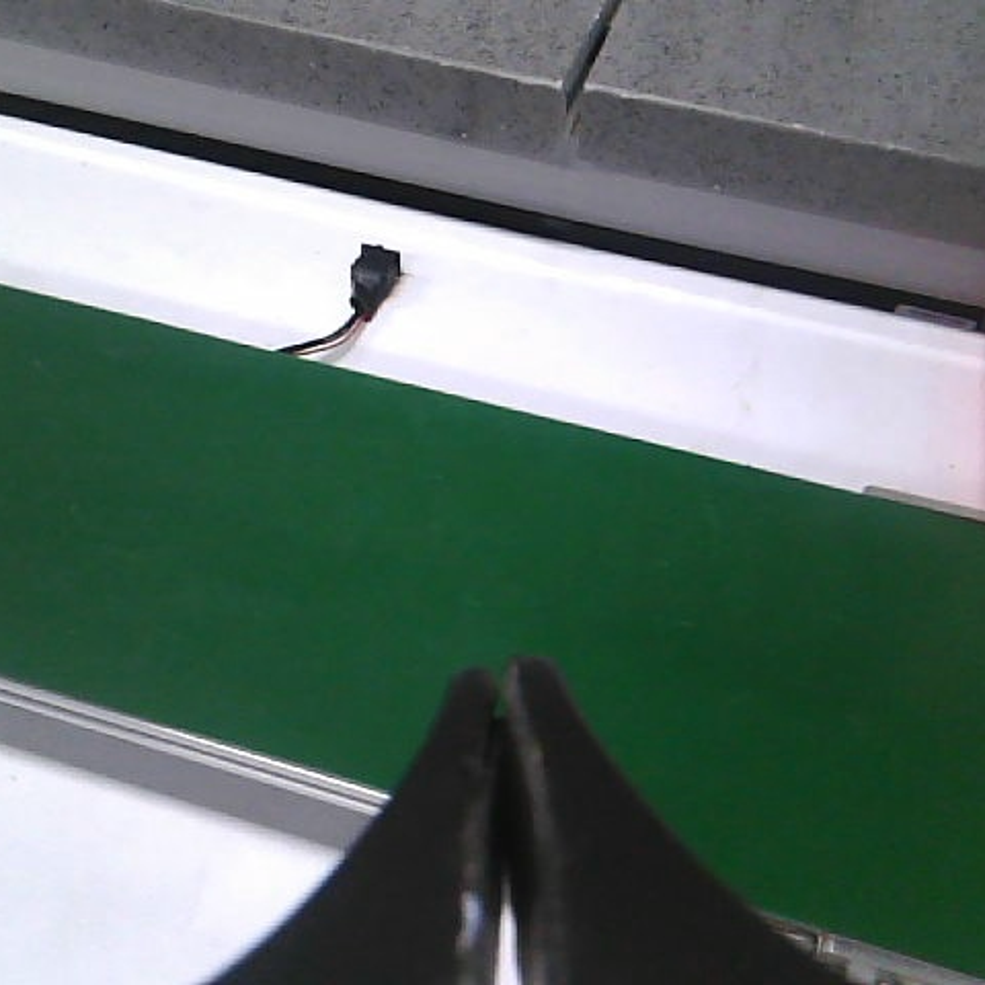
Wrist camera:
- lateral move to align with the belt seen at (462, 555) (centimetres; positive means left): +1.5
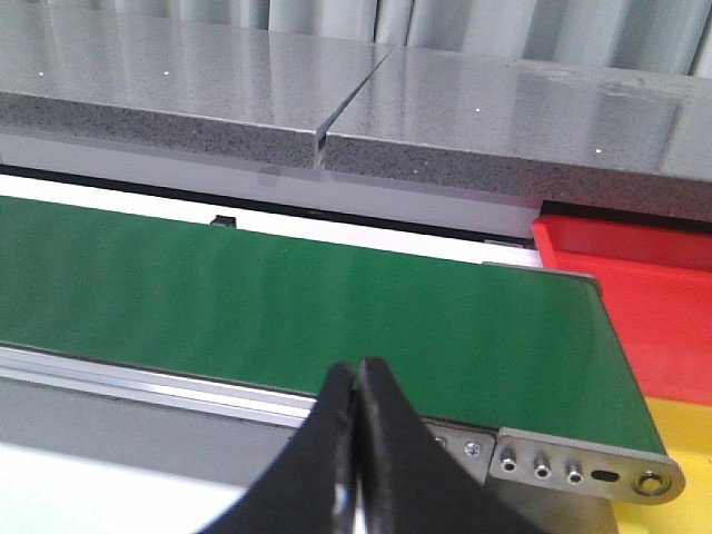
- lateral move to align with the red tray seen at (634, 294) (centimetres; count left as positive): -24.2
